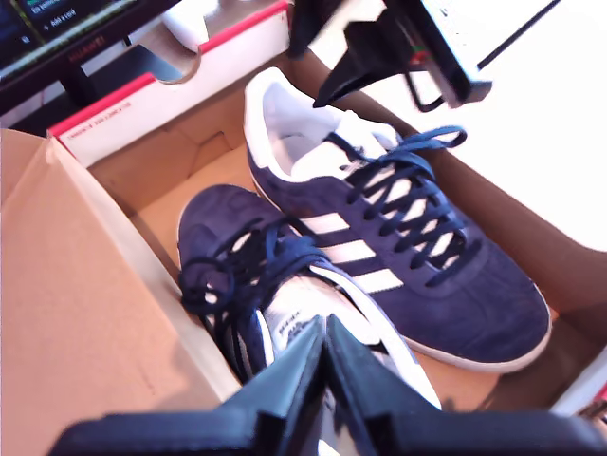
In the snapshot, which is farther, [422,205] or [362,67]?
[422,205]

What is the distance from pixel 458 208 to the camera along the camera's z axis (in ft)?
1.084

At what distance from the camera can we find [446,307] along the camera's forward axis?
0.906 ft

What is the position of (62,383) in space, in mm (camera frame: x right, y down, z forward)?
(-144, 84, 246)

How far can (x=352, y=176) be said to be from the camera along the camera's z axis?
28.8cm

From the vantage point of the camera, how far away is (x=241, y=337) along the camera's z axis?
0.253m

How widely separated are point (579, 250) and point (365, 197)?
133 millimetres

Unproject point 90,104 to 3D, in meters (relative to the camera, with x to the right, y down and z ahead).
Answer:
(-0.237, -0.141, 0.458)

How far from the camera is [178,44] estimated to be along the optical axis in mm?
512

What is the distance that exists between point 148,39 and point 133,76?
70mm

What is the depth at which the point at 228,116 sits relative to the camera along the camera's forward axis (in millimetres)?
388

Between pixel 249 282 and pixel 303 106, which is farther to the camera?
pixel 303 106

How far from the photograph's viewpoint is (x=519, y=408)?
0.286 m

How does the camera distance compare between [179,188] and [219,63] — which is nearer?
[219,63]

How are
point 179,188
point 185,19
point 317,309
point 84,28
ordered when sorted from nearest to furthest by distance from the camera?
1. point 317,309
2. point 84,28
3. point 179,188
4. point 185,19

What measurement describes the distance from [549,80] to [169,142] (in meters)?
0.375

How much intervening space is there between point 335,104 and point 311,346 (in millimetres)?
300

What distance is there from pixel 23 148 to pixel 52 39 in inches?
3.55

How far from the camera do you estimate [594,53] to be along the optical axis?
0.447 meters

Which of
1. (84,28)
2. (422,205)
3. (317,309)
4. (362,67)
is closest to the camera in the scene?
(362,67)

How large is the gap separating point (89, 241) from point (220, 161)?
183 mm

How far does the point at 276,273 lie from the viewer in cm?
25.0

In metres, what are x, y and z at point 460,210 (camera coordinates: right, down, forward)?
(0.112, -0.020, 0.330)
